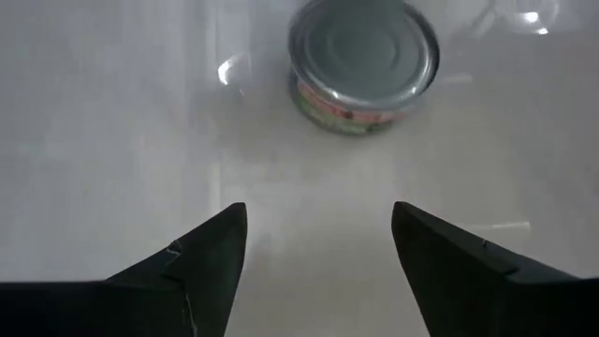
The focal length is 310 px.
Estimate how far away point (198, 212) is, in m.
0.17
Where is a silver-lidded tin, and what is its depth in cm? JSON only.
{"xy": [364, 58], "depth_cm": 16.2}
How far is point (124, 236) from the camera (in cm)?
16.0
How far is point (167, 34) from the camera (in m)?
0.21
